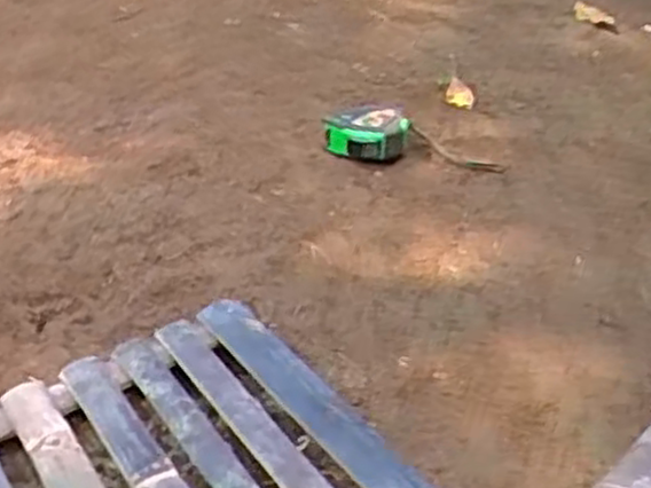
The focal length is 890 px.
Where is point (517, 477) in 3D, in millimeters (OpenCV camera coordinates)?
(128, 156, 601)

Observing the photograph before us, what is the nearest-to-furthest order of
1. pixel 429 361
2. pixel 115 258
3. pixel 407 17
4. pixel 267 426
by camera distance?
pixel 267 426
pixel 429 361
pixel 115 258
pixel 407 17

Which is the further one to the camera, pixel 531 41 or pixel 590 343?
pixel 531 41

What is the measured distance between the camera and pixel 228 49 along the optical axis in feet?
3.65

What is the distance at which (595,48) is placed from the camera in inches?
45.35

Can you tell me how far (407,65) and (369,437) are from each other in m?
0.67

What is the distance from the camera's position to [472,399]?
65.4 centimetres

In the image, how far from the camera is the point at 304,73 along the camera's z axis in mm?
1093

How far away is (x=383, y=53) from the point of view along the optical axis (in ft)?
3.85

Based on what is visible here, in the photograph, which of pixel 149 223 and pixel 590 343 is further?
pixel 149 223

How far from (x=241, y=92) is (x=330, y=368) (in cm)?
47.1

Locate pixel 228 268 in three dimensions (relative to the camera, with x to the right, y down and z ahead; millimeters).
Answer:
(-83, 21, 765)

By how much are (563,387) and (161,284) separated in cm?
32.9

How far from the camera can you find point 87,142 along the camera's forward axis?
912mm

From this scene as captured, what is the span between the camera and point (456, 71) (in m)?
1.06

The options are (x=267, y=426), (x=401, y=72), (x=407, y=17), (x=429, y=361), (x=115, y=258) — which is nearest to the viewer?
(x=267, y=426)

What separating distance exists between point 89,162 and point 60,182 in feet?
0.15

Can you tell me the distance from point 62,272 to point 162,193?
15.0cm

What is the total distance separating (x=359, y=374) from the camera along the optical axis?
2.216 feet

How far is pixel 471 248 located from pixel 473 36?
0.44 m

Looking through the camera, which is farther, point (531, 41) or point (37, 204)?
point (531, 41)

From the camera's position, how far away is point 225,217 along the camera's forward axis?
2.729 feet

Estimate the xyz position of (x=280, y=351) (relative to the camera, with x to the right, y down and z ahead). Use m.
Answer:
(-0.033, 0.077, 0.640)
